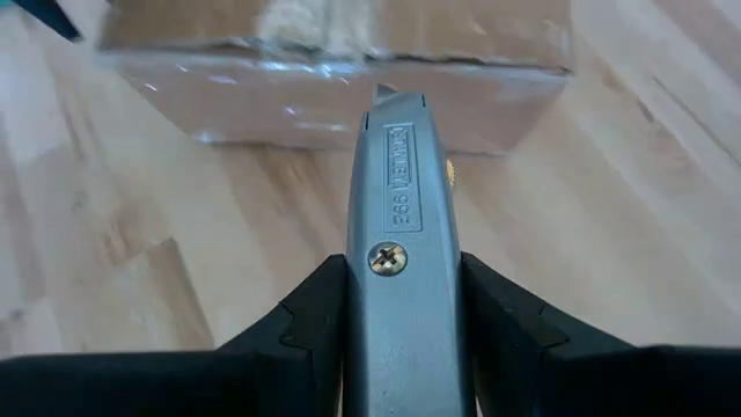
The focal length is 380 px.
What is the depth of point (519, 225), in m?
0.228
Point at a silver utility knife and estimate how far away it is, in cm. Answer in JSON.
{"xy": [408, 377], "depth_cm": 7.9}
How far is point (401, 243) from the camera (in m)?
0.096
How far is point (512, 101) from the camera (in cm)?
18.0
